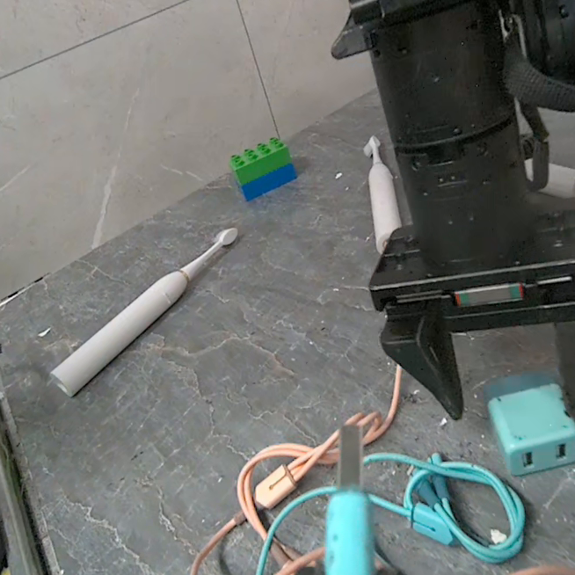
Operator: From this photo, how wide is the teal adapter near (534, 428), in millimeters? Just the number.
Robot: 40
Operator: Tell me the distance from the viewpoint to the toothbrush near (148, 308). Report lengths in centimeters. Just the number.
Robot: 51.4
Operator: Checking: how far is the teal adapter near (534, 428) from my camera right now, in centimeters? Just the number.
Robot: 31.6
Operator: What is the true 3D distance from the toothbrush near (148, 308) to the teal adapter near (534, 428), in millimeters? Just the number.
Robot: 343
